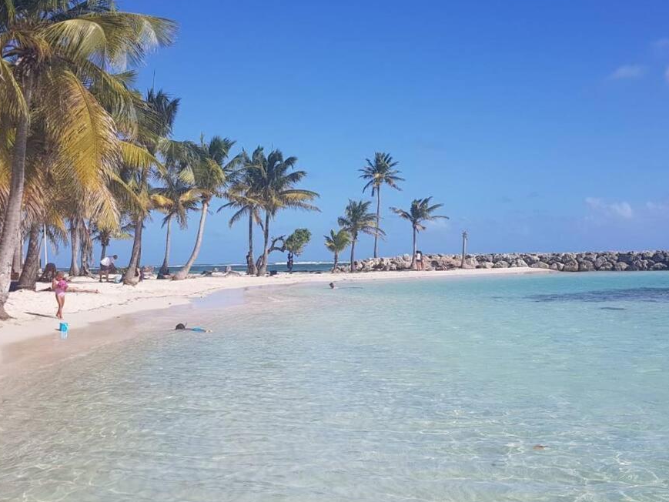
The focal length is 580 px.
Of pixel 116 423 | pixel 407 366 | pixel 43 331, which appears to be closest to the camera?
pixel 116 423

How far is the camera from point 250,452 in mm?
5054

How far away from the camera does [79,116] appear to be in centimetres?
1284

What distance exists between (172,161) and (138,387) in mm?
23864

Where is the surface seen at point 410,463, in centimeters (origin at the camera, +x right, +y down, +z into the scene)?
(63, 177, 487)

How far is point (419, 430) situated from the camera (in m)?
5.82

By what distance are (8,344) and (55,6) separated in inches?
316

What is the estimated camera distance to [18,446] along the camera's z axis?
500 centimetres

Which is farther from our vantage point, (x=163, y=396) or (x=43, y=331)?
(x=43, y=331)

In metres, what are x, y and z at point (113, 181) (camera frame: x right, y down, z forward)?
(-7.72, -2.43, 20.18)

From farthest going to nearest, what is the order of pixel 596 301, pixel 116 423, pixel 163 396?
pixel 596 301 > pixel 163 396 > pixel 116 423

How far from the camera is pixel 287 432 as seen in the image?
18.6ft

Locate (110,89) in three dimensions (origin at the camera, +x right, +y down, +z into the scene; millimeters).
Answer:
(-5657, -4071, 14586)

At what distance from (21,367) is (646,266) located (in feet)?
230

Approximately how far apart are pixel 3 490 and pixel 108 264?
28.4 m

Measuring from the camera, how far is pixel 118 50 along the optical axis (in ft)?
46.0

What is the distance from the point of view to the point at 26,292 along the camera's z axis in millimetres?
18315

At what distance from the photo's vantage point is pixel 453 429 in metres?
5.87

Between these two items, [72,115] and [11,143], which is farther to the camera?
[11,143]

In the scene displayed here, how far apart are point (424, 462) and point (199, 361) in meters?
5.58

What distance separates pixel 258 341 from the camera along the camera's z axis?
39.3ft

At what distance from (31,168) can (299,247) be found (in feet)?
118

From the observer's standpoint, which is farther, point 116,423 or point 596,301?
point 596,301
